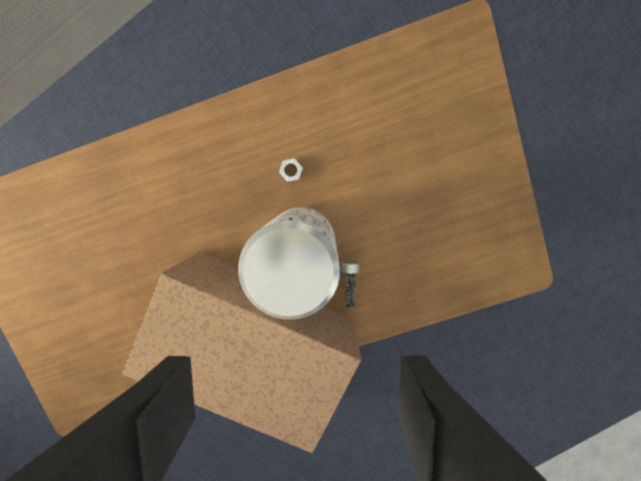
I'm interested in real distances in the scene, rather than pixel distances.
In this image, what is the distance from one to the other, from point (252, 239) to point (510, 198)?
0.837 ft

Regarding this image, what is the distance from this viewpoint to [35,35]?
564 mm

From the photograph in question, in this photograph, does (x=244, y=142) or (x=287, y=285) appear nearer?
(x=287, y=285)

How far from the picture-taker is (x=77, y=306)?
35.0 cm

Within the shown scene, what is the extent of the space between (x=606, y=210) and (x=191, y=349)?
1.317ft

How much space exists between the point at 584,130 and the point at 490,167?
91 mm

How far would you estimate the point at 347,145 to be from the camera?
1.044 ft

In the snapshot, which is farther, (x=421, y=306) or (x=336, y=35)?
(x=421, y=306)

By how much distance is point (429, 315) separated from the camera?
1.136 ft

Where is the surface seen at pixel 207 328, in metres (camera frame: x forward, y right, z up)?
(0.266, -0.089, -0.069)

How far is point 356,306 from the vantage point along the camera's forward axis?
0.35 meters

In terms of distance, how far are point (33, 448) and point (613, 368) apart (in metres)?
0.64

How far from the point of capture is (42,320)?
0.35 meters

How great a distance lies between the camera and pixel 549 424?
0.37 meters

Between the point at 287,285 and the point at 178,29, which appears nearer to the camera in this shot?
the point at 287,285

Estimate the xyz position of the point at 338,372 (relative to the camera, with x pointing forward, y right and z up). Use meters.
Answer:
(0.270, 0.014, -0.106)

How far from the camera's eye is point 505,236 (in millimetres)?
331
